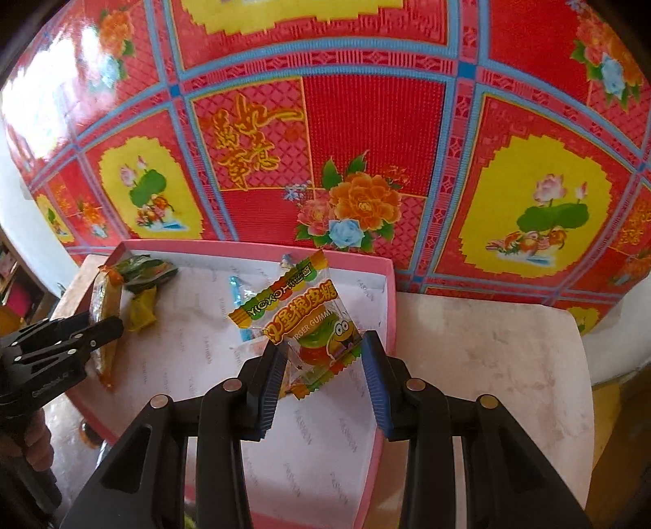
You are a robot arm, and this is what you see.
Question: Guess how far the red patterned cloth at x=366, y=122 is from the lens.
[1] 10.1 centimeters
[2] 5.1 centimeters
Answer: 1

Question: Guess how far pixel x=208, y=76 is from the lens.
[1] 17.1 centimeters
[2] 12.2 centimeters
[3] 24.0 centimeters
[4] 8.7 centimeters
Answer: 4

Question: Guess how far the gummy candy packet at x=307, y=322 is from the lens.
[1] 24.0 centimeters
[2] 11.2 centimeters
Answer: 2

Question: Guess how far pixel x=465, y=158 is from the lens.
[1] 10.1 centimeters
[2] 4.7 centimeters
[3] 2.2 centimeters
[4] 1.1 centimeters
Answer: 1

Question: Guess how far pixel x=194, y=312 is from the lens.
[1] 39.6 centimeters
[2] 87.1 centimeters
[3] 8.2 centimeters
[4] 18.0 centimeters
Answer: 4

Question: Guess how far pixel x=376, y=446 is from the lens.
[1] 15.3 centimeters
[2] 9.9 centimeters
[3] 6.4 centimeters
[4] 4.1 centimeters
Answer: 2

